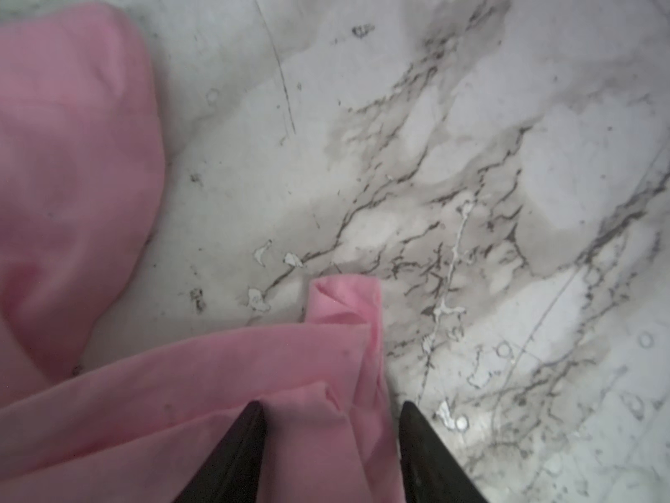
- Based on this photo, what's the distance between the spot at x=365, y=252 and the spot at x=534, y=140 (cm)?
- About 7.8 cm apart.
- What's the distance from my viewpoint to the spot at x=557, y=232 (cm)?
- That's 10.9 cm.
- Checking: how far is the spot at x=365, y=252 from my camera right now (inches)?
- That's 4.1 in.
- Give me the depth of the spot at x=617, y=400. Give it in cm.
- Its depth is about 10.3 cm.
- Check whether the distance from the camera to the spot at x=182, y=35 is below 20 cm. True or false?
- True
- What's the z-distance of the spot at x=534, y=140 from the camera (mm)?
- 112 mm, roughly.
